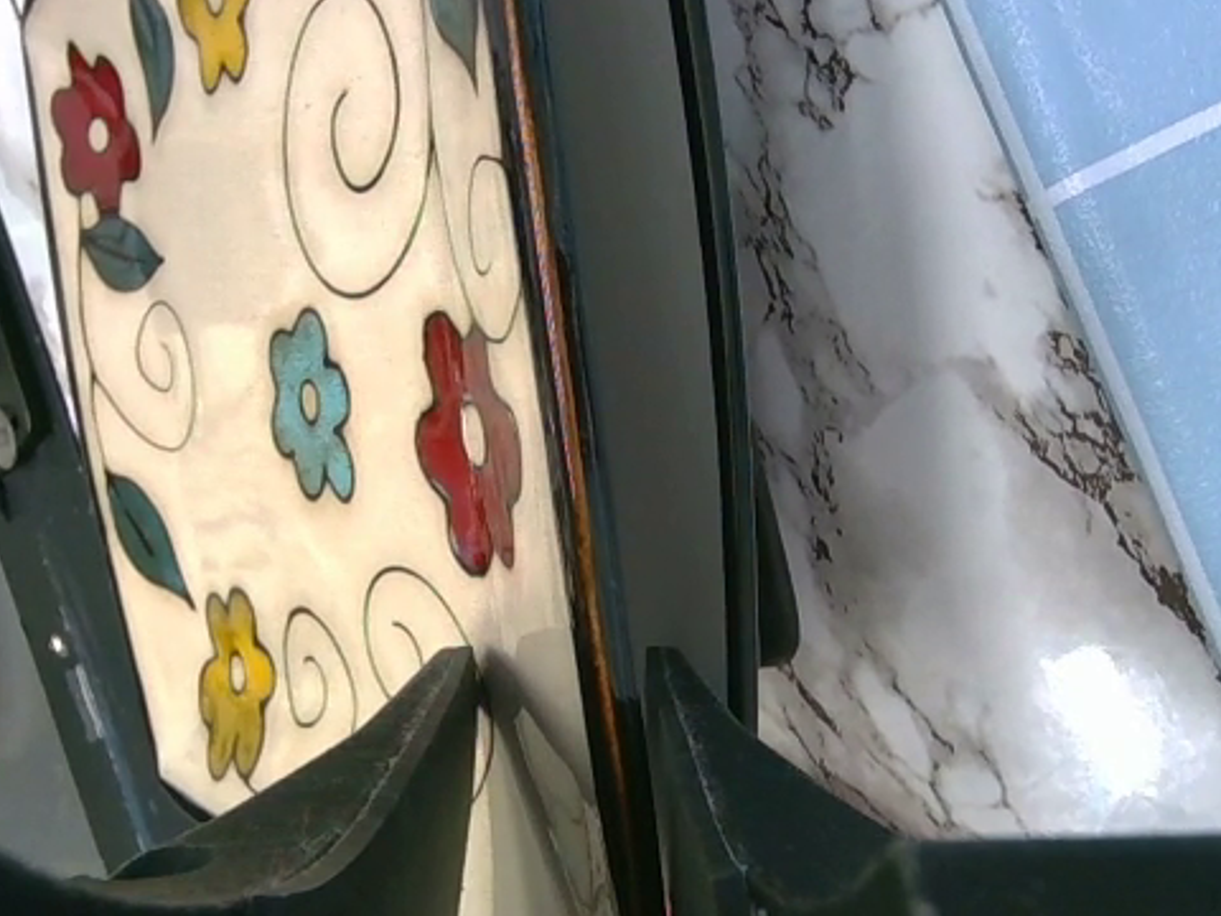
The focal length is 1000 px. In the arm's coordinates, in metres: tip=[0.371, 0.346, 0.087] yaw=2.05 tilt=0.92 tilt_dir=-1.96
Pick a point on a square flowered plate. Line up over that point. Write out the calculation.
Square flowered plate: pixel (354, 380)
Spot straight below the gripper: (561, 671)
Error right in the picture ~ -0.051 m
Error up in the picture ~ 0.041 m
Picture right, in the arm's axes = (cos(yaw), sin(yaw)) = (cos(2.05), sin(2.05)) = (-0.461, 0.887)
Picture up, in the arm's axes = (-sin(yaw), cos(yaw)) = (-0.887, -0.461)
Move = error right * picture right + error up * picture up = -0.051 * (-0.461, 0.887) + 0.041 * (-0.887, -0.461) = (-0.013, -0.064) m
Goal = tip + move = (0.371, 0.346) + (-0.013, -0.064) = (0.358, 0.282) m
Distance to move = sqrt((-0.013)**2 + (-0.064)**2) = 0.065 m
Lined up before the move (within 0.02 m)? 0.065 >= 0.02, so no
